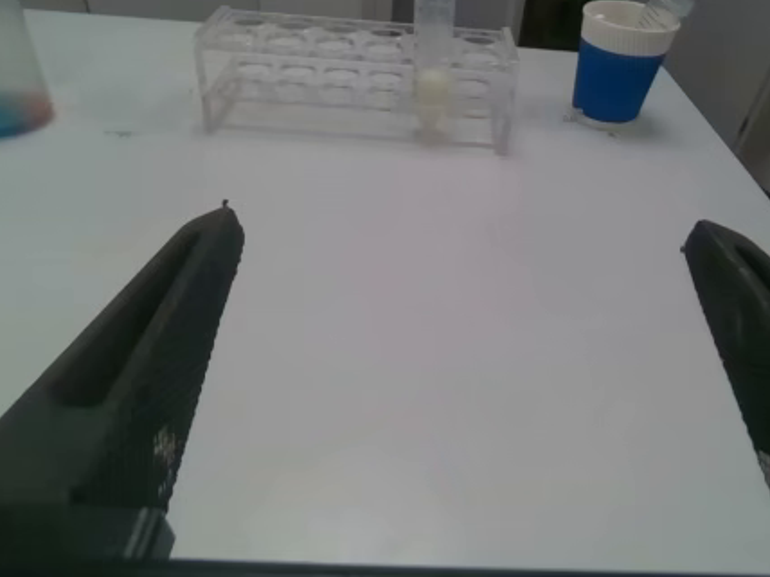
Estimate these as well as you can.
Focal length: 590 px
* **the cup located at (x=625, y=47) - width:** 64mm
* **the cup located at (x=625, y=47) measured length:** 102mm
